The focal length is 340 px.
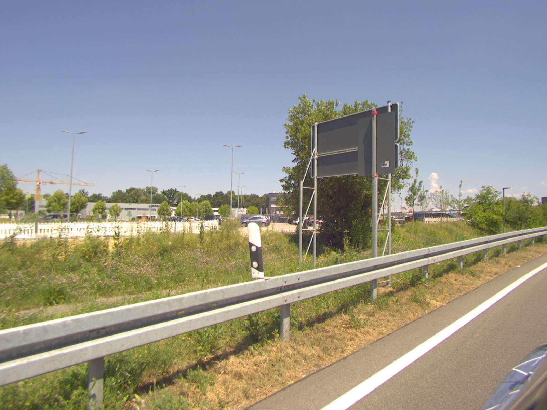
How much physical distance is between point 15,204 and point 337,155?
294 ft

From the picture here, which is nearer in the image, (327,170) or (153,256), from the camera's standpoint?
(327,170)

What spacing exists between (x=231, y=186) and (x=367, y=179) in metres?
26.2

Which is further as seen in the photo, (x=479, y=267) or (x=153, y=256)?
(x=153, y=256)

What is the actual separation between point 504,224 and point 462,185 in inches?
383

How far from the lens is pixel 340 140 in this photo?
791cm

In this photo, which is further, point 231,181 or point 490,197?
point 231,181

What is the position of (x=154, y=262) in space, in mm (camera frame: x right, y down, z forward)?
(-4176, 1949, 11692)

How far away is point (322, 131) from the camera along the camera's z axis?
27.2 feet

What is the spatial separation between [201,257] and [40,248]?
522 centimetres

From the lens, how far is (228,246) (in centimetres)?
1485

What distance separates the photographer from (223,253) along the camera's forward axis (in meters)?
14.1

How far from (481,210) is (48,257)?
115ft

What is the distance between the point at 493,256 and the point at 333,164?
5889mm

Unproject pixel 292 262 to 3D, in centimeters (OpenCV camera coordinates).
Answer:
(83, 246, 1513)

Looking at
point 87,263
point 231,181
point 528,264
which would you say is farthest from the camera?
point 231,181

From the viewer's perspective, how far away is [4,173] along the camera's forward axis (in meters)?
58.9

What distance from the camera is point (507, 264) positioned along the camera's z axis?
9.14 metres

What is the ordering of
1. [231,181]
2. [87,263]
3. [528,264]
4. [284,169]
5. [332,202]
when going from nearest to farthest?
[528,264] → [87,263] → [284,169] → [332,202] → [231,181]

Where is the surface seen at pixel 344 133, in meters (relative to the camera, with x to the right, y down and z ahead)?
(1.62, -1.57, 7.85)

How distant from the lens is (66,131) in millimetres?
34730

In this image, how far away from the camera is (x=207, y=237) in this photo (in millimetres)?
14333

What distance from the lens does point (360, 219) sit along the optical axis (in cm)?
1845
